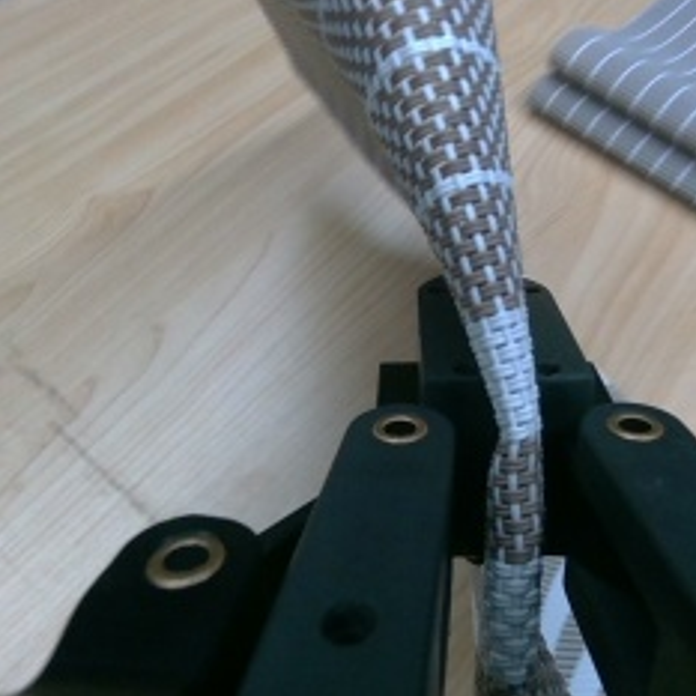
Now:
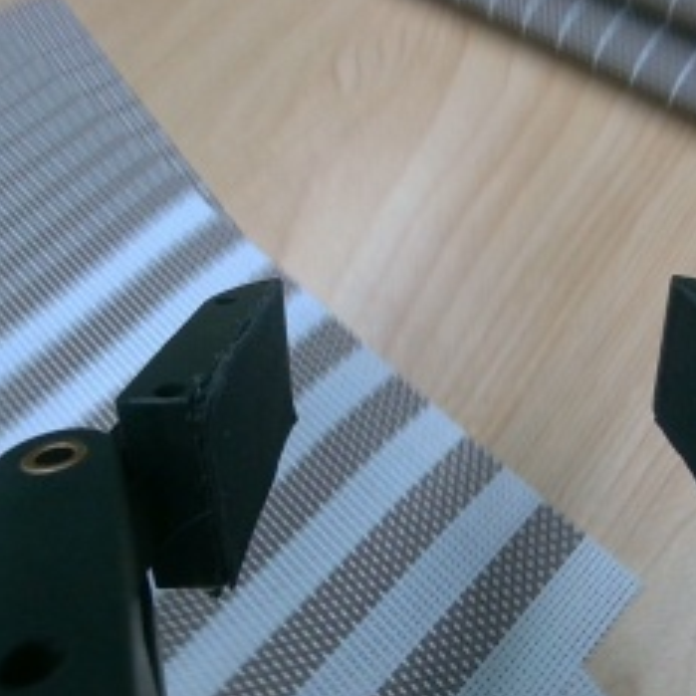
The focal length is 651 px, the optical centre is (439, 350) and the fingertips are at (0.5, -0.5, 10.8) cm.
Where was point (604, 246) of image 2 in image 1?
out of view
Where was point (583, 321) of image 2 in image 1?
[693, 365]
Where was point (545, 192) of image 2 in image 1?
[665, 283]
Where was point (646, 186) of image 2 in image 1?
out of view
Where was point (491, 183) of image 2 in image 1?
[631, 274]
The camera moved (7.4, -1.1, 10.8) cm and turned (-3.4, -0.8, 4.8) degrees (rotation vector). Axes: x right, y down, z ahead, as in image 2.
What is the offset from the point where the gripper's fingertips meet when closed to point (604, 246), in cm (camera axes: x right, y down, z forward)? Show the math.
Same point in image 1: out of view, so can't triangulate
Depth by eye ≈ 17.6 cm
Right of the camera = (x - centre x) × depth / focal length = (604 - 439) × 17.6 / 651 = 4.5 cm
Down from the camera = (y - centre y) × depth / focal length = (246 - 350) × 17.6 / 651 = -2.8 cm
Offset = (right, down, depth) - fingertips = (4.5, -2.8, 17.6) - (0.5, -0.5, 10.8) = (4.0, -2.3, 6.8) cm
Between the fingers? no
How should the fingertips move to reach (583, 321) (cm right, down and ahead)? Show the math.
Same point in image 1: (693, 365)
Lens distortion: small
Without the rotation = (693, 365) rotated by (3.4, 0.8, -4.8) degrees = (703, 305)
Shift in x = 703 - 583 = 120 px
Pixels from centre = 703 - 439 = 264 px
Depth = (focal length × move right - pixels from centre × move ahead) / shift = (651 × 7.4 - 264 × 10.8) / 120 = (4817.4 - 2851.2) / 120 = 1966.2 / 120 = 16.4 cm
Right of the camera = (x - centre x) × depth / focal length = (583 - 439) × 16.4 / 651 = 3.6 cm
Down from the camera = (y - centre y) × depth / focal length = (321 - 350) × 16.4 / 651 = -0.7 cm
Offset = (right, down, depth) - fingertips = (3.6, -0.7, 16.4) - (0.5, -0.5, 10.8) = (3.1, -0.2, 5.6) cm
Between the fingers? no
